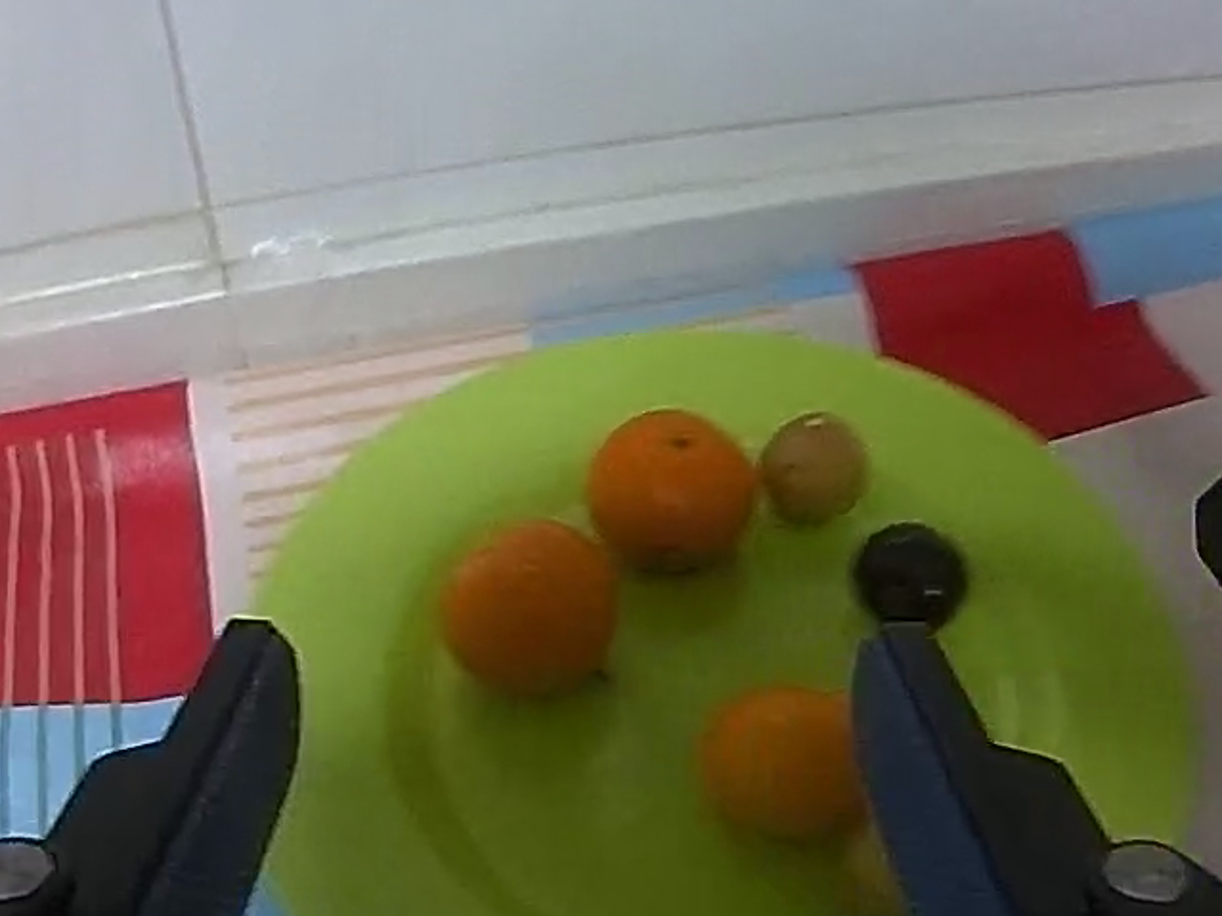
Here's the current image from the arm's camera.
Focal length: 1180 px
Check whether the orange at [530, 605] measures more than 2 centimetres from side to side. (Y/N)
Y
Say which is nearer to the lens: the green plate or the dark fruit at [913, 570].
The green plate
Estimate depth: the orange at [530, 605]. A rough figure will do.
Approximately 24 centimetres
